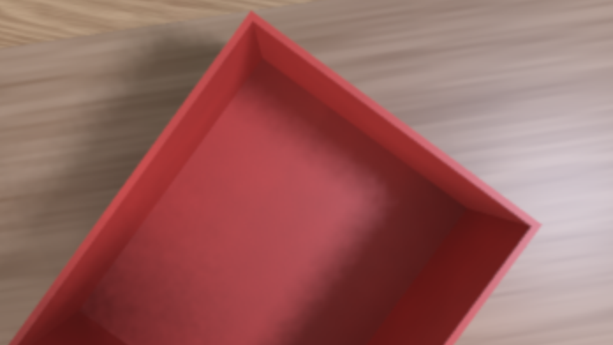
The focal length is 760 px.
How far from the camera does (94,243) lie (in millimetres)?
226

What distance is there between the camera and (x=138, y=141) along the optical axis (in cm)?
30.4

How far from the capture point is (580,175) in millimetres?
308

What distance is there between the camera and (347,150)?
303mm

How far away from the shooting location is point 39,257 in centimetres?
30.4

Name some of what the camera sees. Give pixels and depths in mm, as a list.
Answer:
- bin (266,284): 303 mm
